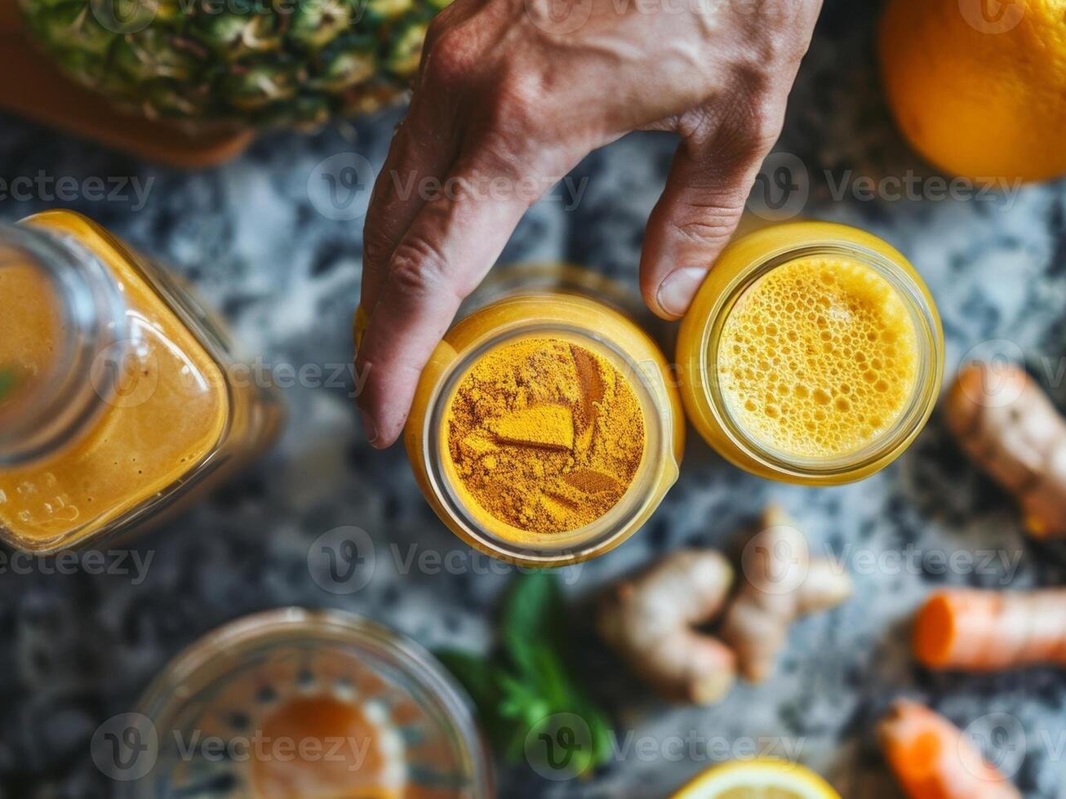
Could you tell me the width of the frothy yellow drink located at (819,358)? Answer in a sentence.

The real width of the frothy yellow drink located at (819,358) is roughly 5.9 centimeters.

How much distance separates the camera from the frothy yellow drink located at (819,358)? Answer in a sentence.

Looking through the camera, the frothy yellow drink located at (819,358) is about 42.8 centimeters away.

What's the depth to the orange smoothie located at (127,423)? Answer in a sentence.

The orange smoothie located at (127,423) lies at roughly 41.9 centimeters from the camera.

